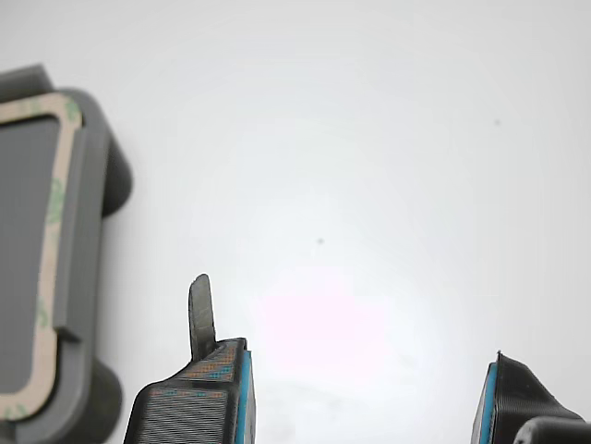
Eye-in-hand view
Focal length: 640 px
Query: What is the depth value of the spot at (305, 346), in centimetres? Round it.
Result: Close to 29 cm.
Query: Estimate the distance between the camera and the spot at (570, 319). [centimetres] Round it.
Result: Estimated at 29 cm.
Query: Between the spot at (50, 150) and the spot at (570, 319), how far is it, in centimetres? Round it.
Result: About 27 cm.
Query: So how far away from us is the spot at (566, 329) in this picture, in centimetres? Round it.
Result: It's about 29 cm away.
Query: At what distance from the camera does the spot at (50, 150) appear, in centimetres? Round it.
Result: The spot at (50, 150) sits about 28 cm away.
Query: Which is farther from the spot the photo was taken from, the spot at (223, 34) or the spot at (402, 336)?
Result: My answer is the spot at (223, 34).
